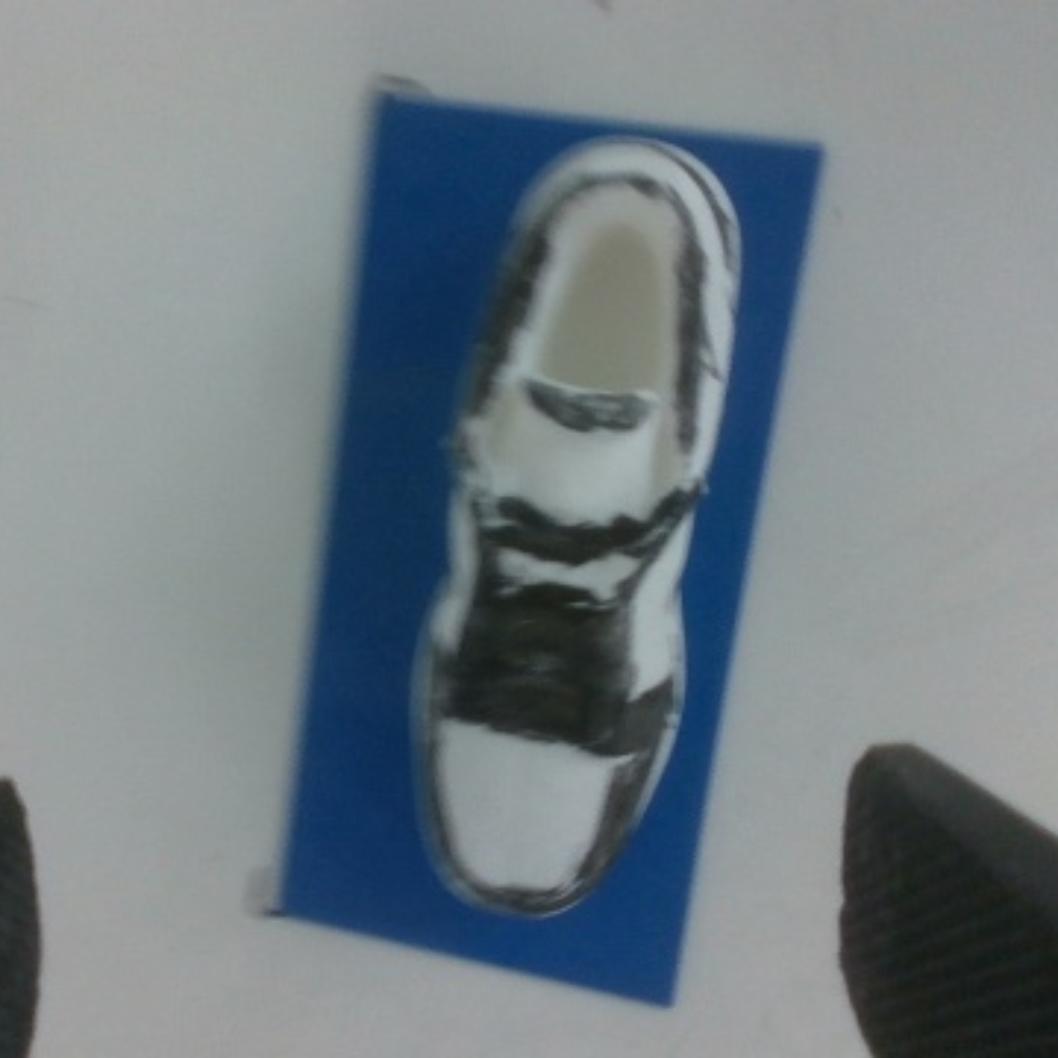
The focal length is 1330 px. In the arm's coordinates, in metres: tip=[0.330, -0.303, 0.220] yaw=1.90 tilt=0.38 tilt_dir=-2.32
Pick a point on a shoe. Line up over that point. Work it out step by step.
Shoe: at (553, 665)
Where the gripper would land: (567, 668)
Offset right in the picture ≈ -0.003 m
Offset up in the picture ≈ 0.001 m
Picture right, in the arm's axes = (cos(yaw), sin(yaw)) = (cos(1.90), sin(1.90)) = (-0.323, 0.946)
Picture up, in the arm's axes = (-sin(yaw), cos(yaw)) = (-0.946, -0.323)
Move = offset right × picture right + offset up × picture up = -0.003 × (-0.323, 0.946) + 0.001 × (-0.946, -0.323) = (0.000, -0.003) m
New position = tip + move = (0.330, -0.303) + (0.000, -0.003) = (0.330, -0.306) m
Distance to move = √(0.000² + (-0.003)²) = 0.003 m
Lined up before the move (within 0.02 m)? 0.003 < 0.02, so yes
